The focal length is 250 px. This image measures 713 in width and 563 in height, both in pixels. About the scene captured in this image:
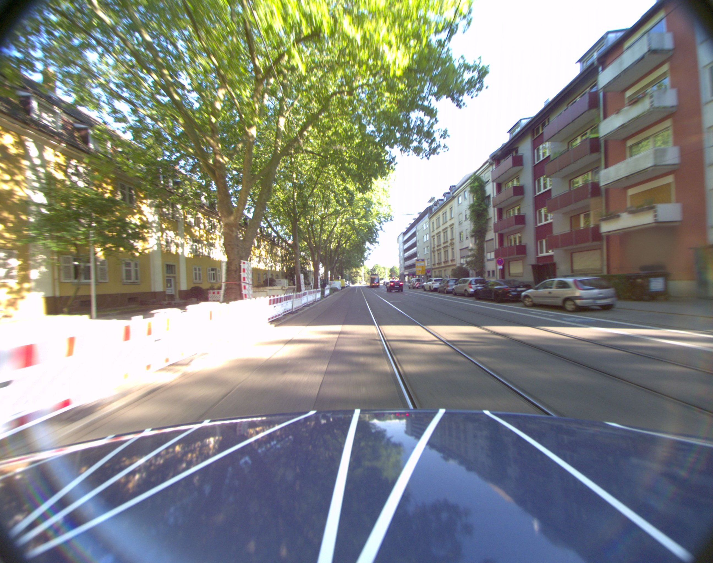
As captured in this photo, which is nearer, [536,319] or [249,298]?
[536,319]

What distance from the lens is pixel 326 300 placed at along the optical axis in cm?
2482

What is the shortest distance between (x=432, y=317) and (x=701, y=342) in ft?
23.2

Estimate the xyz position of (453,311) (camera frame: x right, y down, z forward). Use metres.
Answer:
(4.80, 1.39, 12.60)

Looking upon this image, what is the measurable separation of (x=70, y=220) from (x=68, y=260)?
2402mm

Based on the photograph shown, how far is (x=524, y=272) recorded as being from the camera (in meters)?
24.1

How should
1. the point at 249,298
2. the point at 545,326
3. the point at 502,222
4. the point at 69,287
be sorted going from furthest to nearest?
the point at 502,222 > the point at 69,287 > the point at 249,298 > the point at 545,326

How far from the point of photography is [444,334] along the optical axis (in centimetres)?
762

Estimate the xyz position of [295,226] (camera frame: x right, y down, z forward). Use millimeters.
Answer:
(-5984, -5503, 24002)

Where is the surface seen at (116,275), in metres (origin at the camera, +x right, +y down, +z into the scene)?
(-17.04, -0.59, 17.69)

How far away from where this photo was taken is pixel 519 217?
2348 centimetres

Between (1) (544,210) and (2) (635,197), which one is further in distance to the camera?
(1) (544,210)

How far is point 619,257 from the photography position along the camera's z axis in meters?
14.9

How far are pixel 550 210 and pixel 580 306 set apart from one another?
12.9 m

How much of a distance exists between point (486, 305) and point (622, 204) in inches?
376

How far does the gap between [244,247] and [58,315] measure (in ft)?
39.5

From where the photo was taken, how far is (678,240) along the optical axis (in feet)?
39.7

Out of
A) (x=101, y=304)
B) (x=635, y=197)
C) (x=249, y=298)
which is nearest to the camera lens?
(x=249, y=298)

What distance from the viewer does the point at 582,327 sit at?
801 cm

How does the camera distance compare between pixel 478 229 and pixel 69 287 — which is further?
pixel 478 229

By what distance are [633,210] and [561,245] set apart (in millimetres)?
5537

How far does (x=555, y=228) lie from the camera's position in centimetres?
2012

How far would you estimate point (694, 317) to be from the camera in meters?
8.42
